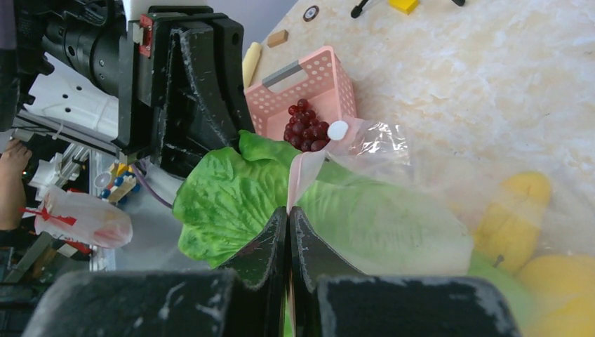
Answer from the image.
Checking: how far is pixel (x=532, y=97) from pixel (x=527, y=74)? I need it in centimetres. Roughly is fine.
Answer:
Around 3 centimetres
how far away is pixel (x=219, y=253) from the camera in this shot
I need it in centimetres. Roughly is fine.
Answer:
Around 17 centimetres
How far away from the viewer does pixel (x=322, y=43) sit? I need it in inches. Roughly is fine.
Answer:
Around 24 inches
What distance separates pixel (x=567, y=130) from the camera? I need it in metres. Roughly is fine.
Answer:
Around 0.32 metres
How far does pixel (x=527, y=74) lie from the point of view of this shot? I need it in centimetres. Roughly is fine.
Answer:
Around 37 centimetres
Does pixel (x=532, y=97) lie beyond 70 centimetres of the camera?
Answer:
No
